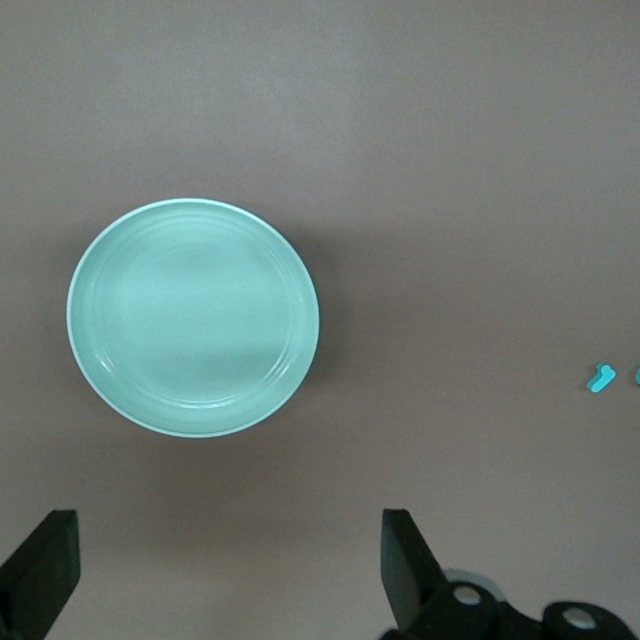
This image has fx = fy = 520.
Prompt: Q: in the tool frame, how should the end effector translate to align with the green plate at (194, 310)? Answer in a sentence.
Response: Pointing the fingers straight at the green plate calls for a shift of 4.8 centimeters left and 5.2 centimeters up.

Prompt: How far is it, along the gripper's heading, from the fingertips to the green plate? Answer in a sentence.
Response: The remaining forward travel before the fingers are even with the green plate is 26.8 centimeters.

